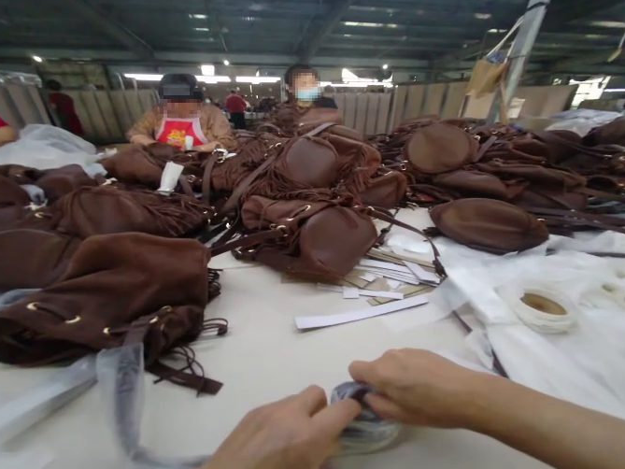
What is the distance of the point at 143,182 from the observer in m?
0.728

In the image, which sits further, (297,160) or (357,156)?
(357,156)

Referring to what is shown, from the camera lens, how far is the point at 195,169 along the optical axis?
2.534 feet

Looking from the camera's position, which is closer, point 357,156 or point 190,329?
point 190,329

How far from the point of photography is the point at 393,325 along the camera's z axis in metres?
0.432

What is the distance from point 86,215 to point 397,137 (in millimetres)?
1312

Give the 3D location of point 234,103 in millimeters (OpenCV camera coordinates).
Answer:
(-1941, -4354, 6936)

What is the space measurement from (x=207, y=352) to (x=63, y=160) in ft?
4.150

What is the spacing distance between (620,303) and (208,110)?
1.873 meters

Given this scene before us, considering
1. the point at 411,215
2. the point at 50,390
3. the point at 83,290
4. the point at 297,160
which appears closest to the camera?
the point at 50,390

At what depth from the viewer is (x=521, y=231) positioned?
23.71 inches

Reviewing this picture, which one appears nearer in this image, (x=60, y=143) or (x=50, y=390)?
(x=50, y=390)

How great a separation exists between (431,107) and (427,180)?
2.490m

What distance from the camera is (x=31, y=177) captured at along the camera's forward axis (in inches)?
29.27

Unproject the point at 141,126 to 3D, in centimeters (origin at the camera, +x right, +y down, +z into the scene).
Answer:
(-93.5, -79.0, 153.4)

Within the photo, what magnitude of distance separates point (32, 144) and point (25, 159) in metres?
0.166

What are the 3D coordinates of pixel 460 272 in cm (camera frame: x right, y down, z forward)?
(24.3, 8.0, 49.4)

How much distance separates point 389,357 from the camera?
0.301m

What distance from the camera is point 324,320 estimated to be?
437mm

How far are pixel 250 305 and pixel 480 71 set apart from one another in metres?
1.602

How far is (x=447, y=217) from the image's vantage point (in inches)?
24.25

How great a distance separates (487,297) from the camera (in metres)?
0.449

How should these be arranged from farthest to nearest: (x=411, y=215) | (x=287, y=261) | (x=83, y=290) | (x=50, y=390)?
(x=411, y=215)
(x=287, y=261)
(x=83, y=290)
(x=50, y=390)
